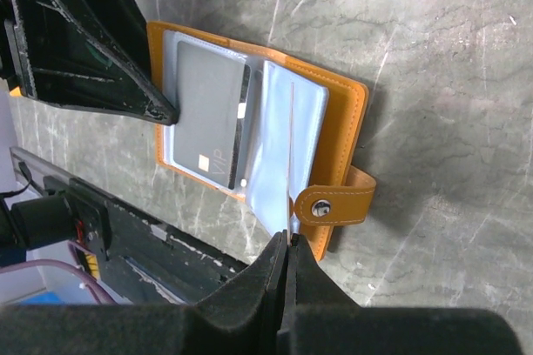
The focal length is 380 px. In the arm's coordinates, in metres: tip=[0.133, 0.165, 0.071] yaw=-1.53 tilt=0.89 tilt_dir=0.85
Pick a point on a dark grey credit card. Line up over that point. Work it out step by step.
Dark grey credit card: pixel (214, 75)
Going straight down, the gripper lands at: (341, 216)
Error right in the image ≈ -0.103 m
Error up in the image ≈ 0.061 m
Image right, in the arm's axes = (cos(yaw), sin(yaw)) = (cos(-1.53), sin(-1.53)) = (0.041, -0.999)
Image up, in the arm's axes = (-sin(yaw), cos(yaw)) = (0.999, 0.041)
Move = error right × image right + error up × image up = -0.103 × (0.041, -0.999) + 0.061 × (0.999, 0.041) = (0.057, 0.105) m
Target = tip + move = (0.133, 0.165) + (0.057, 0.105) = (0.190, 0.270) m
Distance to move = √(0.057² + 0.105²) = 0.119 m
Lined up before moving (within 0.02 m)? 0.119 ≥ 0.02, so no
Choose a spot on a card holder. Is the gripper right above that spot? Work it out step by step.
Card holder: pixel (332, 202)
Going straight down, the gripper lands at: (341, 216)
Error right in the image ≈ -0.002 m
Error up in the image ≈ 0.007 m
Image right, in the arm's axes = (cos(yaw), sin(yaw)) = (cos(-1.53), sin(-1.53)) = (0.041, -0.999)
Image up, in the arm's axes = (-sin(yaw), cos(yaw)) = (0.999, 0.041)
Move = error right × image right + error up × image up = -0.002 × (0.041, -0.999) + 0.007 × (0.999, 0.041) = (0.007, 0.002) m
Target = tip + move = (0.133, 0.165) + (0.007, 0.002) = (0.140, 0.167) m
Distance to move = √(0.007² + 0.002²) = 0.007 m
Lined up (within 0.02 m)? 0.007 < 0.02, so yes
